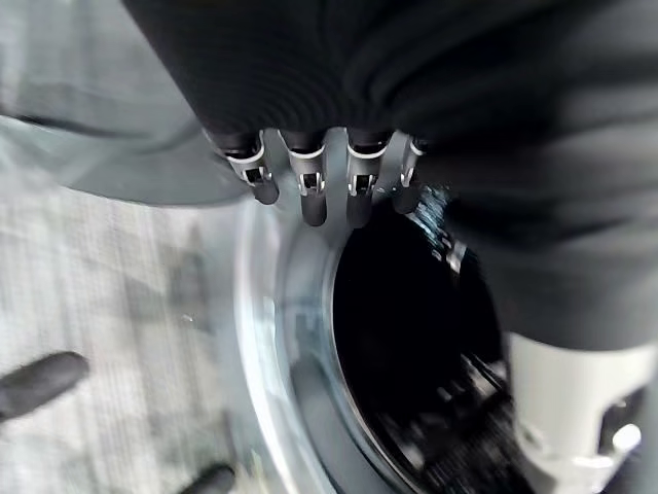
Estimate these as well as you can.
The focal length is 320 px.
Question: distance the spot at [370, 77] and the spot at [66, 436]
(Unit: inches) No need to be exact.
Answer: About 24 inches.

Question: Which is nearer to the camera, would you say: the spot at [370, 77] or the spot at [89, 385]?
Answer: The spot at [370, 77].

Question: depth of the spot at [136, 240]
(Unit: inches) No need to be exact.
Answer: About 21 inches.

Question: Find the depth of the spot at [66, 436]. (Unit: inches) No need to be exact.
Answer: About 17 inches.

